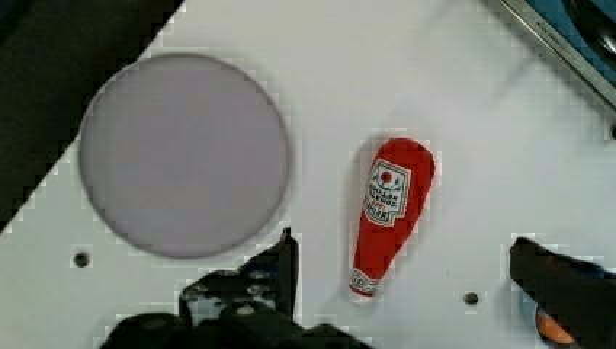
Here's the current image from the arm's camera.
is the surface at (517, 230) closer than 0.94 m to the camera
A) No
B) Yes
B
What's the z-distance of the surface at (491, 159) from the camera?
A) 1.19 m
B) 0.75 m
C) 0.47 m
C
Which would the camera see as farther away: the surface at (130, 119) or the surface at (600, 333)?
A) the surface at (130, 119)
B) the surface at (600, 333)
A
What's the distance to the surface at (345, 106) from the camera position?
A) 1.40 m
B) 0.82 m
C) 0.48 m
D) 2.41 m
C
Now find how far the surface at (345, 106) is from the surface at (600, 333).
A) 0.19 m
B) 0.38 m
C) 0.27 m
B
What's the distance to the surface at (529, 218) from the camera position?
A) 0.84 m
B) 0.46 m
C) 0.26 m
B
